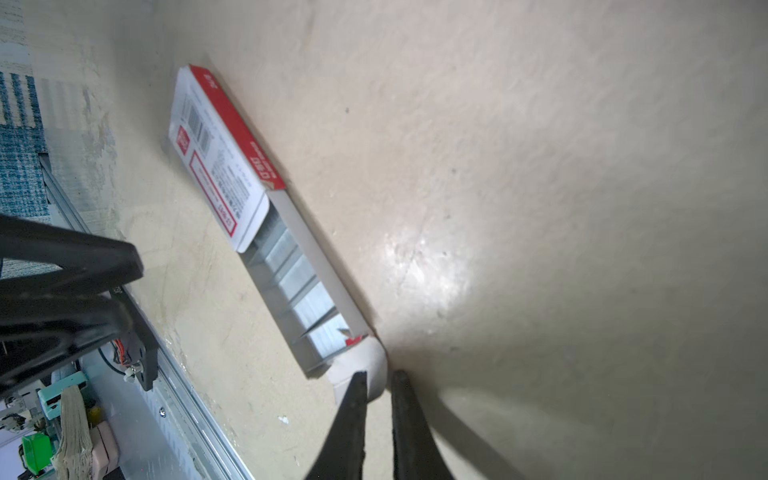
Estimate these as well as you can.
<question>displacement to the tray at (x=323, y=266), fingertip origin, gripper axes
I need it in centimeters. Roughly is fine. Use signs: + is right and up and forward.</question>
<answer>(-2, 3, 3)</answer>
